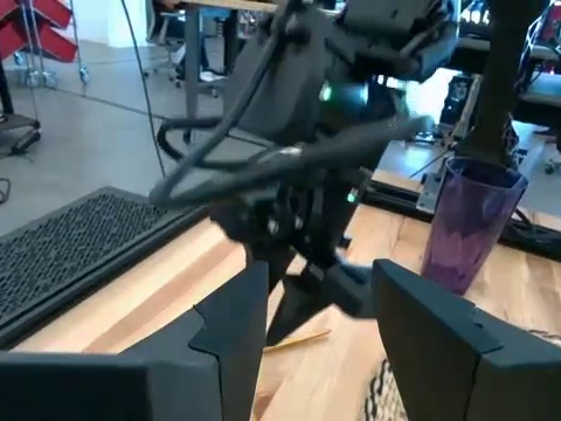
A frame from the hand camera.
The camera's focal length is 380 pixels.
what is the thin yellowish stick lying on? on the table
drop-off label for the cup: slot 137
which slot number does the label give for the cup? the label says the cup goes in slot 137.
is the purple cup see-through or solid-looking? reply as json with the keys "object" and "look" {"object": "purple cup", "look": "see-through"}
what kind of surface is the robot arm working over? it's working over a light wooden tabletop.
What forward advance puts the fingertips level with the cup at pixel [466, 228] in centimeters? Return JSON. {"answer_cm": 30.0}
